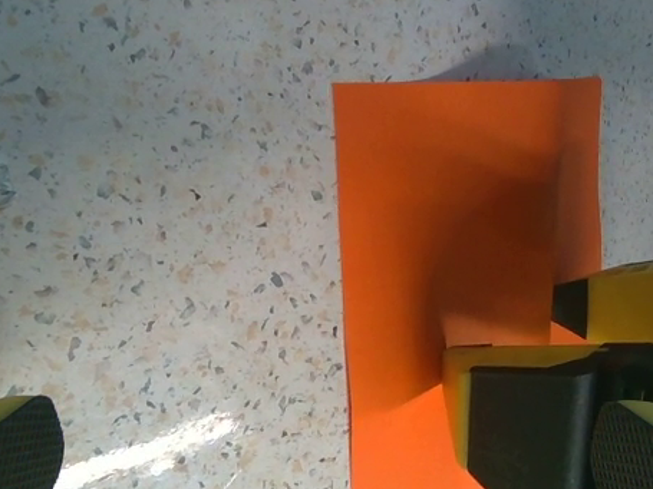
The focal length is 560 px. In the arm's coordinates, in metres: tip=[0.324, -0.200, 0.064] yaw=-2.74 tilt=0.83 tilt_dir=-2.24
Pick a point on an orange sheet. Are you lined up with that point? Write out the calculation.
Orange sheet: pixel (468, 179)
Where the gripper would land, going straight down: (167, 347)
Offset right in the image ≈ 0.122 m
Offset up in the image ≈ 0.037 m
Image right, in the arm's axes = (cos(yaw), sin(yaw)) = (cos(-2.74), sin(-2.74)) = (-0.920, -0.391)
Image up, in the arm's axes = (-sin(yaw), cos(yaw)) = (0.391, -0.920)
Move = offset right × image right + offset up × image up = 0.122 × (-0.920, -0.391) + 0.037 × (0.391, -0.920) = (-0.098, -0.082) m
Goal = tip + move = (0.324, -0.200) + (-0.098, -0.082) = (0.226, -0.282) m
Distance to move = √((-0.098)² + (-0.082)²) = 0.128 m
Lined up (within 0.02 m)? 0.128 ≥ 0.02, so no
